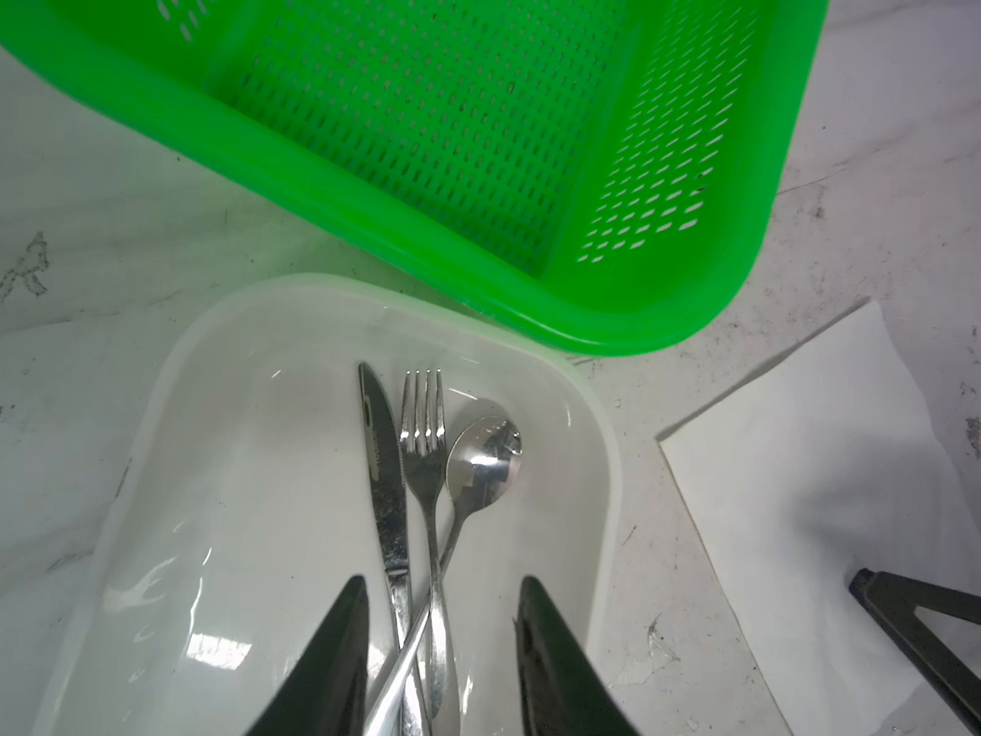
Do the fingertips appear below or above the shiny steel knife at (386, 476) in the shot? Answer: Below
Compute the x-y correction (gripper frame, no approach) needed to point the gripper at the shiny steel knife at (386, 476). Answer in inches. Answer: 1.1 in to the left / 1.8 in down
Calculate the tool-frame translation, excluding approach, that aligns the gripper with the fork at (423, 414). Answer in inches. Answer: 0.4 in to the left / 1.0 in down
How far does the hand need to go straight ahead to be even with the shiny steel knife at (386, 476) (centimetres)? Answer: 9.5 cm
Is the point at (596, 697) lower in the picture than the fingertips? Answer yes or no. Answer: Yes
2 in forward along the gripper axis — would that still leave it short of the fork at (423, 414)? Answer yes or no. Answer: Yes
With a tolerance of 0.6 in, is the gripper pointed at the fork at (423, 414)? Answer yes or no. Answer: No
